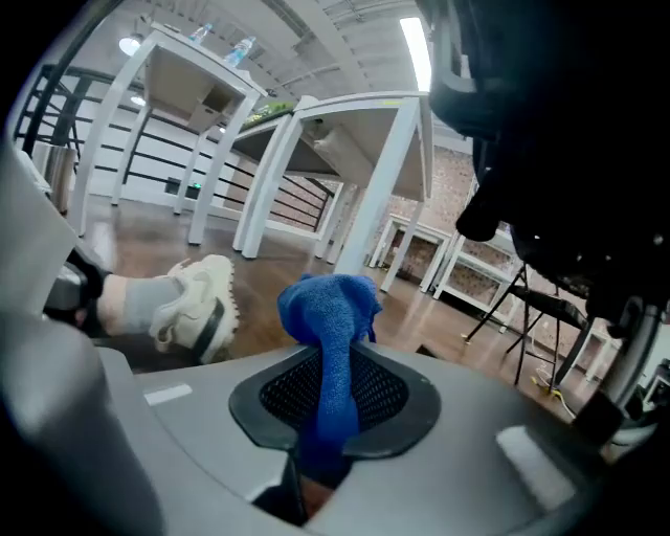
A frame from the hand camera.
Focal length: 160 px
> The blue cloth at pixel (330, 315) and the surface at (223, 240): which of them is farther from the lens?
The surface at (223, 240)
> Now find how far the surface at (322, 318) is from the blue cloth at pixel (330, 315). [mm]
5 millimetres
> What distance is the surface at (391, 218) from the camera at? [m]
2.02 metres
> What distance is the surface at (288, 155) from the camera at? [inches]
24 inches
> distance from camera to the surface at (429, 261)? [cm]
223 centimetres
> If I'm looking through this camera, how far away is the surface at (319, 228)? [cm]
320 centimetres
